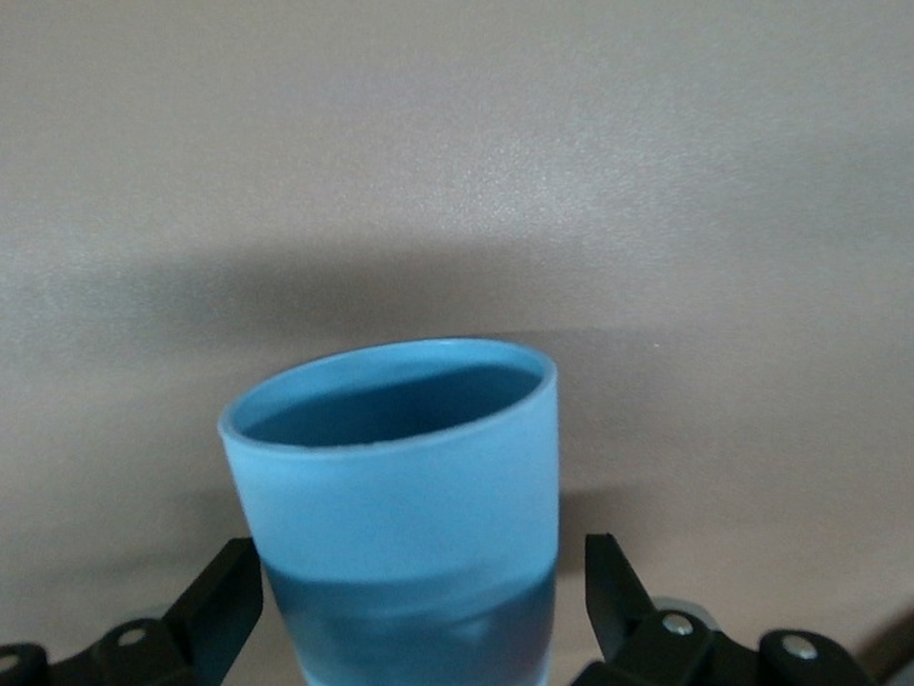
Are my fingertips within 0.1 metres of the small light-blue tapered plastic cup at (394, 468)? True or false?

True.

